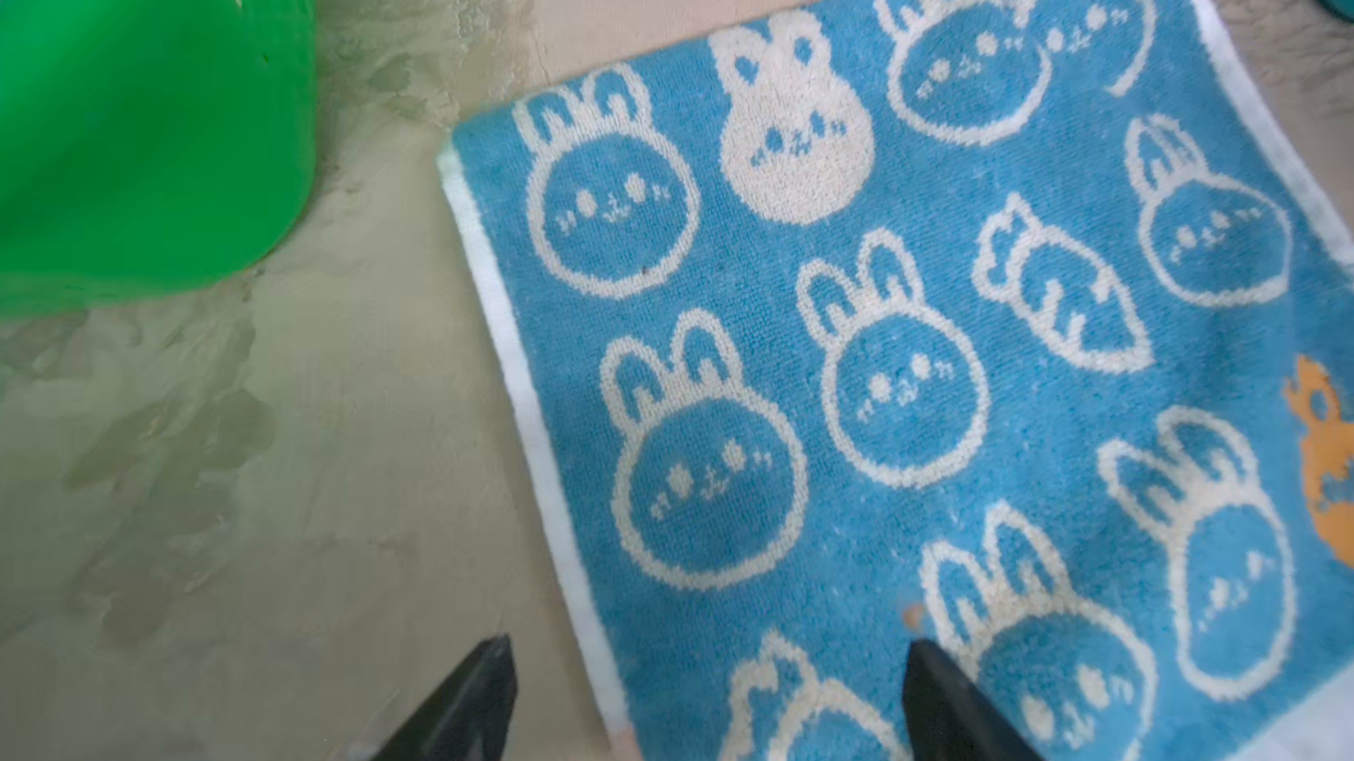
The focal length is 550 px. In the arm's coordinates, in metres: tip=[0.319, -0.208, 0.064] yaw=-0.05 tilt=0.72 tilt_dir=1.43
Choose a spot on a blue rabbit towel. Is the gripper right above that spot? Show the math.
Blue rabbit towel: pixel (962, 358)
Going straight down, the gripper lands at: (690, 562)
Gap right in the image ≈ 0.078 m
Gap up in the image ≈ 0.049 m
Image right, in the arm's axes = (cos(yaw), sin(yaw)) = (cos(-0.05), sin(-0.05)) = (0.999, -0.050)
Image up, in the arm's axes = (-sin(yaw), cos(yaw)) = (0.050, 0.999)
Move = gap right * image right + gap up * image up = 0.078 * (0.999, -0.050) + 0.049 * (0.050, 0.999) = (0.080, 0.045) m
New position = tip + move = (0.319, -0.208) + (0.080, 0.045) = (0.399, -0.163) m
Distance to move = sqrt(0.080^2 + 0.045^2) = 0.092 m
Lined up (within 0.02 m)? 0.092 >= 0.02, so no
